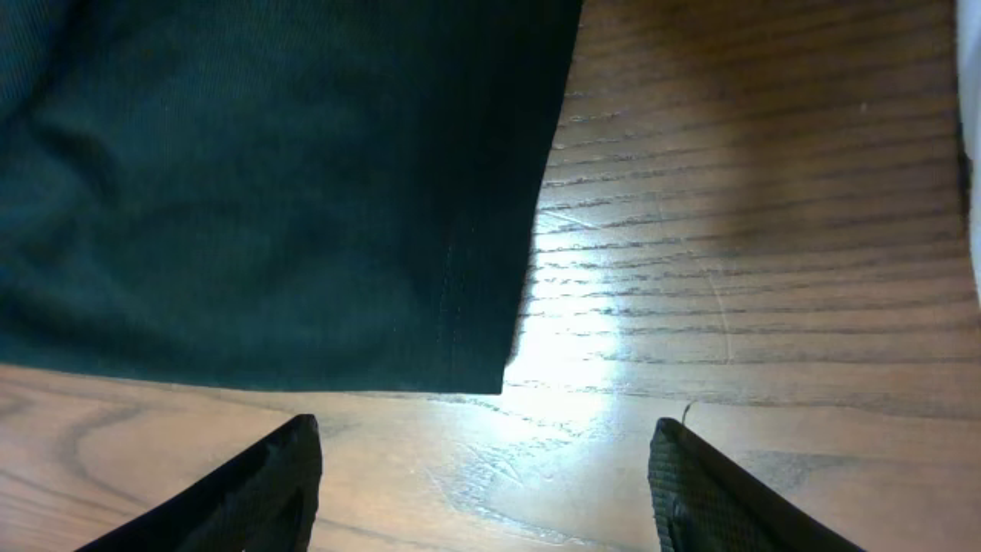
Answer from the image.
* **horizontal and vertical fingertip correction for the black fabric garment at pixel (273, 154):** Left by 6.2 centimetres; up by 4.3 centimetres.
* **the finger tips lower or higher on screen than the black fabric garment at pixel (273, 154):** Lower.
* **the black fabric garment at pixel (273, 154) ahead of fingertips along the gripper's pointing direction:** 7.4 centimetres.
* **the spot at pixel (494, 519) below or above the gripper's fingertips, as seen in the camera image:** Below.
